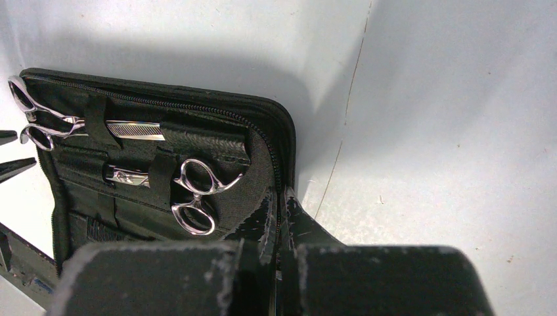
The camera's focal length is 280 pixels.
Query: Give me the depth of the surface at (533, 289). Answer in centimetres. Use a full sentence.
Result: Looking through the camera, the surface at (533, 289) is about 13.0 cm away.
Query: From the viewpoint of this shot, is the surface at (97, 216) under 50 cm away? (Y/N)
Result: Y
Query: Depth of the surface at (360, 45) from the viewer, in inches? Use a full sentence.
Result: The surface at (360, 45) is at a depth of 4.7 in.
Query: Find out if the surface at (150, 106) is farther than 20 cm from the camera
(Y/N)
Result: N
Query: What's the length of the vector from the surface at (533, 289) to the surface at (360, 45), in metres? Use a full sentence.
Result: In the real scene, the surface at (533, 289) and the surface at (360, 45) are separated by 0.138 m, point to point.
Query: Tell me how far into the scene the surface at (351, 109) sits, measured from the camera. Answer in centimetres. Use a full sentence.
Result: The depth of the surface at (351, 109) is 13.1 cm.
